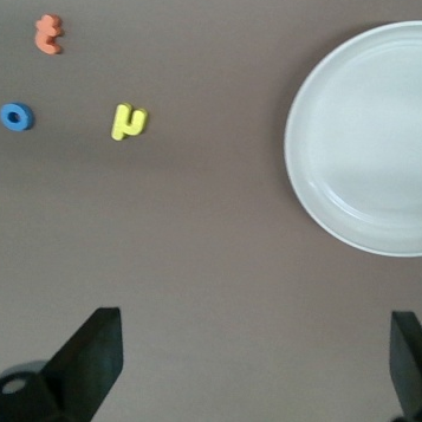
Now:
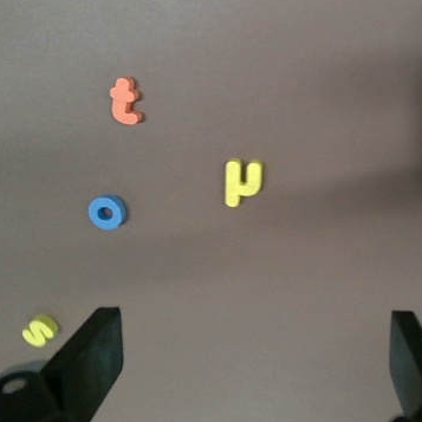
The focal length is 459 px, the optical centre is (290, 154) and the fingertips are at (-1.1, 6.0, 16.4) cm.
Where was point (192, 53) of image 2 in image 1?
[109, 11]
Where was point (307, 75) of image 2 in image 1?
[196, 54]
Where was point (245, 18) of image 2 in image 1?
out of view
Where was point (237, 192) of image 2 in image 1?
[122, 130]
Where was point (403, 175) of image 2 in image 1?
[254, 152]
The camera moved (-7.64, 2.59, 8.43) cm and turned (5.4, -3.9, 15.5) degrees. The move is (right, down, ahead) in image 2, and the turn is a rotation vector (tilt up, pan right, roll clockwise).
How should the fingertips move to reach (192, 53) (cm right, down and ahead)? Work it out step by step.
Same point in image 1: (109, 11)
Lens distortion: small
Corrected for the turn = (109, 11) rotated by (-5.4, 3.9, -15.5) degrees = (123, 106)
Shift in x = 123 − 192 = -69 px
Pixels from centre = 123 − 290 = -167 px
Depth = (focal length × move right − pixels from centre × move ahead) / shift = (459 × (-7.64) − (-167) × 8.43) / (-69) = (-3506.76 − (-1407.81)) / (-69) = -2098.95 / (-69) = 30.4 cm
Right of the camera = (x − centre x) × depth / focal length = (192 − 290) × 30.4 / 459 = -6.5 cm
Down from the camera = (y − centre y) × depth / focal length = (53 − 154) × 30.4 / 459 = -6.7 cm
From the fingertips = (right, down, depth) − fingertips = (-6.5, -6.7, 30.4) − (-1.1, 6.0, 16.4) = (-5.4, -12.7, 14.0) cm
Would closing now pinch that exact spot? no
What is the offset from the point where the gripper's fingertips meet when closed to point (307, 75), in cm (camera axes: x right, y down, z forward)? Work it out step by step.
Same point in image 1: (196, 54)
Lens distortion: small
Corrected for the turn = (196, 54) rotated by (-5.4, 3.9, -15.5) degrees = (212, 123)
Shift in x = 212 − 307 = -95 px
Pixels from centre = 212 − 290 = -78 px
Depth = (focal length × move right − pixels from centre × move ahead) / shift = (459 × (-7.64) − (-78) × 8.43) / (-95) = (-3506.76 − (-657.54)) / (-95) = -2849.22 / (-95) = 30.0 cm
Right of the camera = (x − centre x) × depth / focal length = (307 − 290) × 30.0 / 459 = 1.1 cm
Down from the camera = (y − centre y) × depth / focal length = (75 − 154) × 30.0 / 459 = -5.2 cm
From the fingertips = (right, down, depth) − fingertips = (1.1, -5.2, 30.0) − (-1.1, 6.0, 16.4) = (2.2, -11.2, 13.6) cm
Would closing now pinch that exact spot? no
